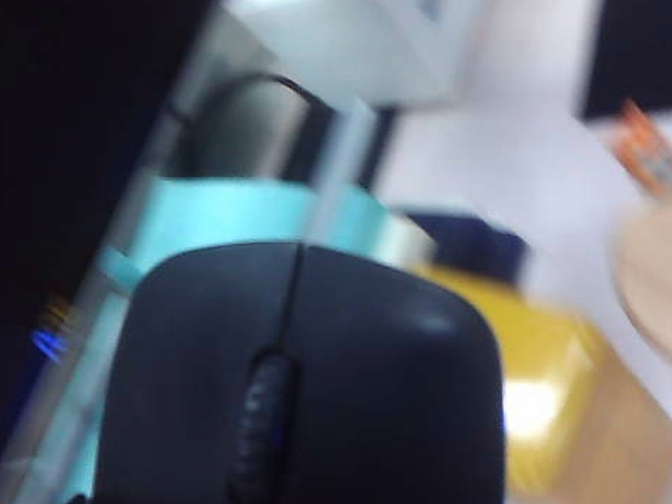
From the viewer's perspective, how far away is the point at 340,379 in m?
0.08

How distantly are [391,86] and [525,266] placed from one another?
0.18 metres

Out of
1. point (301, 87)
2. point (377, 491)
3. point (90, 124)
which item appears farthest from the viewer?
point (301, 87)

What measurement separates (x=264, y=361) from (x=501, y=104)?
395mm

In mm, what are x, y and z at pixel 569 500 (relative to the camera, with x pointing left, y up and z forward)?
(-75, -80, 208)

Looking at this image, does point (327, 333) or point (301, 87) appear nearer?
point (327, 333)

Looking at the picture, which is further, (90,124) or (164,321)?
(90,124)

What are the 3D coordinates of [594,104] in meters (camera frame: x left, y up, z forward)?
(-0.157, 0.089, 0.392)

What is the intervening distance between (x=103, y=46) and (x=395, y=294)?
0.26 metres

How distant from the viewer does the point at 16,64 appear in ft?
0.86

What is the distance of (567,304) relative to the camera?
0.35 meters

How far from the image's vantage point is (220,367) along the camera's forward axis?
0.08 meters

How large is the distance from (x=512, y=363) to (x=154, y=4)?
0.23 meters

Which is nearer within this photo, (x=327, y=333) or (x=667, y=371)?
(x=327, y=333)

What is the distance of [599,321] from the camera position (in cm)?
33.4

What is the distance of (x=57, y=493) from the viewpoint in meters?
0.37

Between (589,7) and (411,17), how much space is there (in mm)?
120

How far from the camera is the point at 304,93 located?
1.769ft

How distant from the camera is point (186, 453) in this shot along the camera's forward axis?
0.08 m

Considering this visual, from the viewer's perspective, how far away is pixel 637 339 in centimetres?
32.0

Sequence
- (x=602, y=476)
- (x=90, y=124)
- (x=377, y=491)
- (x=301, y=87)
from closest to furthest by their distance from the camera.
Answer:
(x=377, y=491)
(x=602, y=476)
(x=90, y=124)
(x=301, y=87)

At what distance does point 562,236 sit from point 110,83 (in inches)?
9.88

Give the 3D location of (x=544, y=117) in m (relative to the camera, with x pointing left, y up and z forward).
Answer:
(-0.133, 0.086, 0.411)
